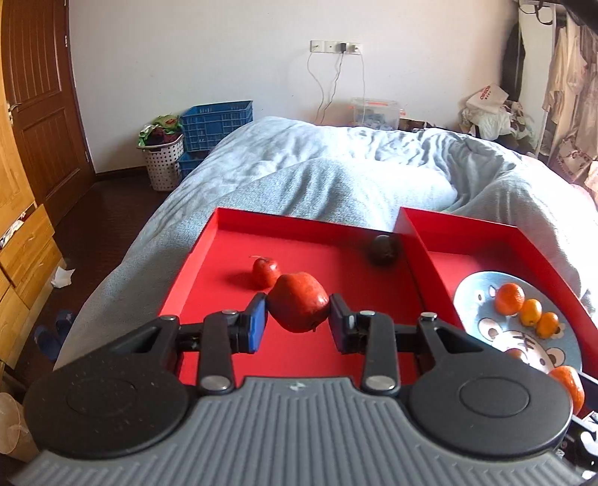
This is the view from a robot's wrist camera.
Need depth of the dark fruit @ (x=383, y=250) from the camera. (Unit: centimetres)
33.4 cm
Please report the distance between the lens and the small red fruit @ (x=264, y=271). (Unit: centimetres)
28.2 cm
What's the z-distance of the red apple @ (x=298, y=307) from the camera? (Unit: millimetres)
132 mm
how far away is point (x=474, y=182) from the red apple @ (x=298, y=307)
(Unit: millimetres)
763 mm
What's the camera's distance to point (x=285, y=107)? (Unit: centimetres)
183.5 cm
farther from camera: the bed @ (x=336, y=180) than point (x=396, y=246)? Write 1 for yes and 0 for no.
1
